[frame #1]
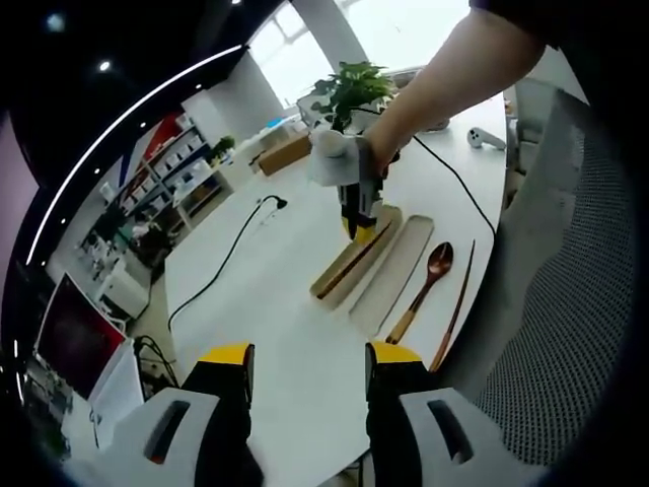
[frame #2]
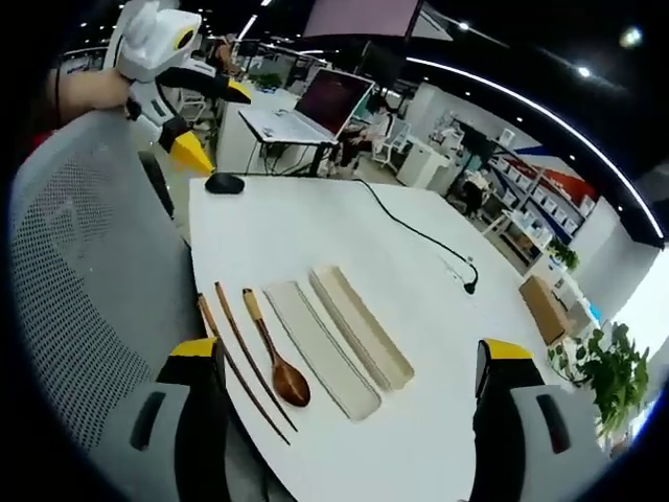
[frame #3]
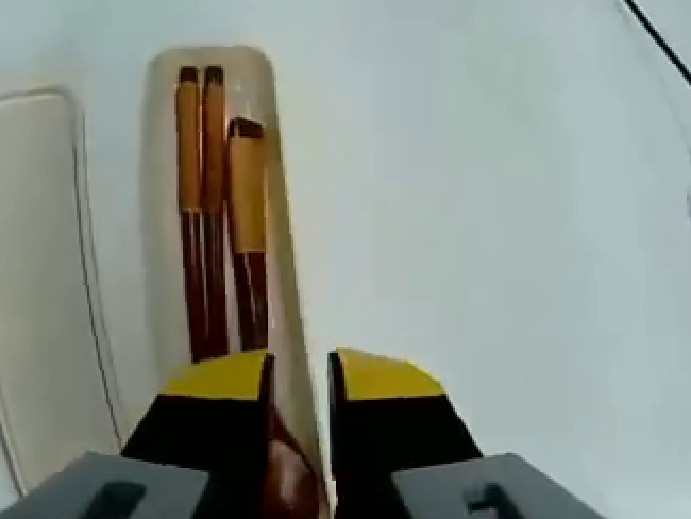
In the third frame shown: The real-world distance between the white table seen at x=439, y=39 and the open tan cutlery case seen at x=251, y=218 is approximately 14.5 cm.
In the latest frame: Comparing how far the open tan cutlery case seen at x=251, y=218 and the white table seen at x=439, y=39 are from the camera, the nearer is the open tan cutlery case.
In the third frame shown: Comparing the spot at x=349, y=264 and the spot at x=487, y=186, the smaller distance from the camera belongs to the spot at x=349, y=264.
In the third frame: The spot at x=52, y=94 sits 15.1 cm from the camera.
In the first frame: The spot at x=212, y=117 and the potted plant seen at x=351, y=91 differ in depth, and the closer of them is the potted plant seen at x=351, y=91.
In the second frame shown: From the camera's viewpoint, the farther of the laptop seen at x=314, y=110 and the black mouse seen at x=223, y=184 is the laptop.
